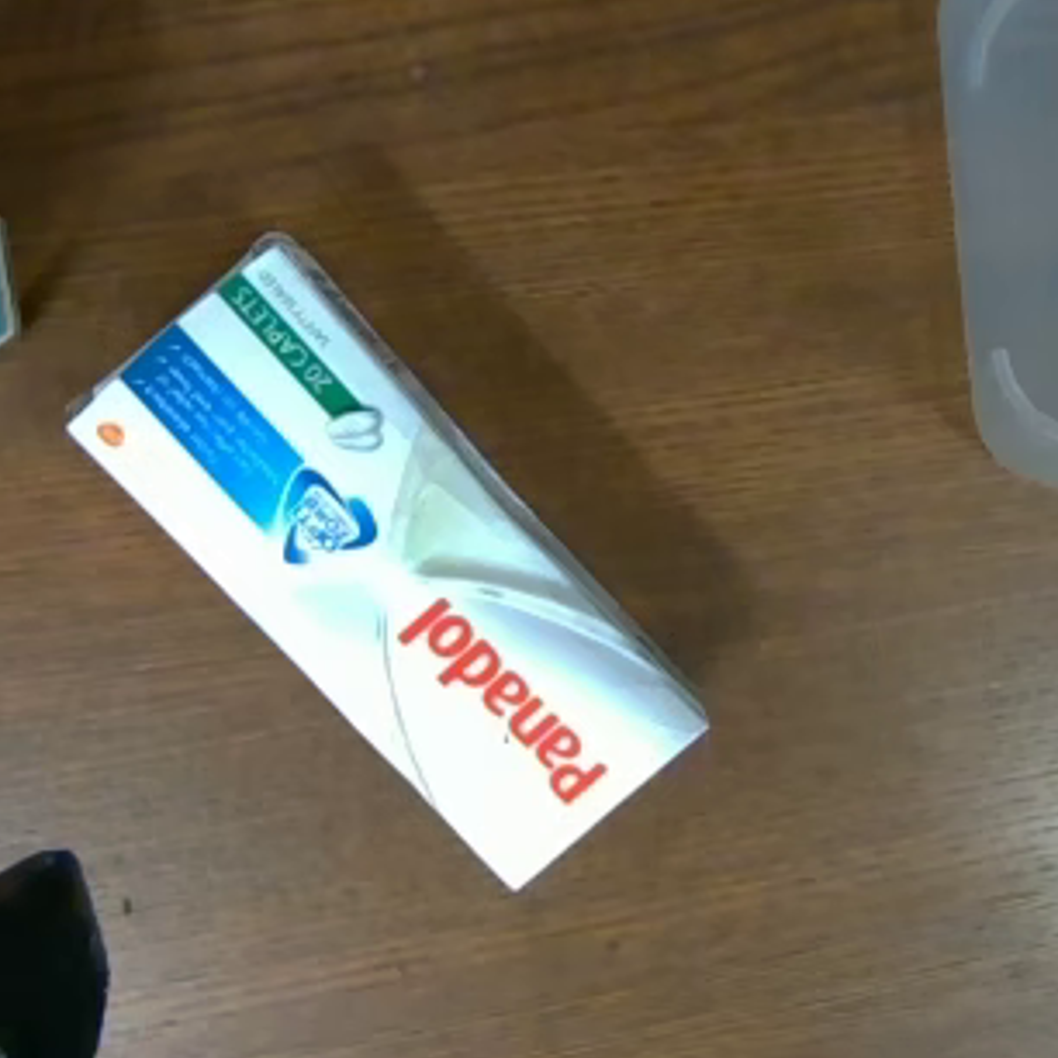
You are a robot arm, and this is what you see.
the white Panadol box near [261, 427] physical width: 2.0 inches
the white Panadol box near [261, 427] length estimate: 4.7 inches
